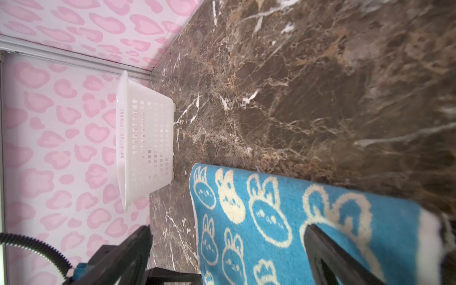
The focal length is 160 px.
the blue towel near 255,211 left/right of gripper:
right
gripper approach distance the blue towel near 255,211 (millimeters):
59
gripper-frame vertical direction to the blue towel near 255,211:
down
